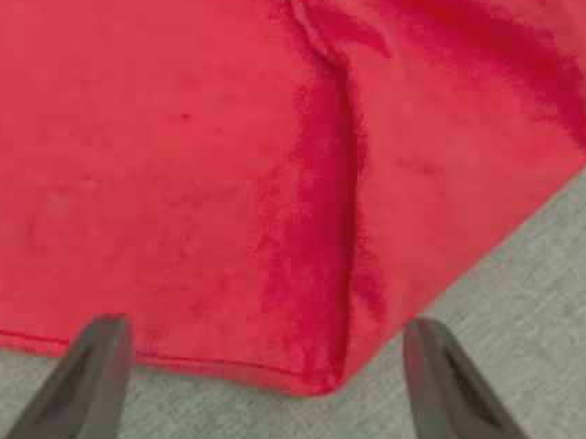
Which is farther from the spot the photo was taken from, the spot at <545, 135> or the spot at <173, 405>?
the spot at <545, 135>
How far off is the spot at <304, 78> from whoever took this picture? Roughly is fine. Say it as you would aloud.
eighteen centimetres
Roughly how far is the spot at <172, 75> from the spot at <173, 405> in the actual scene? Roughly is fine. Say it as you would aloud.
eight centimetres
